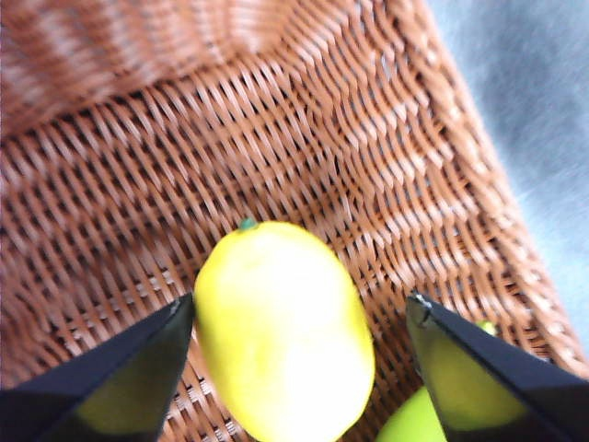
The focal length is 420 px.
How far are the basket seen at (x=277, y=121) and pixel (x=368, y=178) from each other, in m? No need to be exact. I get 0.05 meters.
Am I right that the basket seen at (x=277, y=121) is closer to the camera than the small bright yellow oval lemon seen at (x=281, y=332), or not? Nope.
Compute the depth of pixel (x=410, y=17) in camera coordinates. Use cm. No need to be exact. Looks like 15 centimeters.
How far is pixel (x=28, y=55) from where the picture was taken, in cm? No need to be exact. Depth: 14 centimeters.
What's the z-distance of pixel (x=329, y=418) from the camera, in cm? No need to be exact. 12 centimeters, roughly.
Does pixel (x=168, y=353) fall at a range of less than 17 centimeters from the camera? Yep.
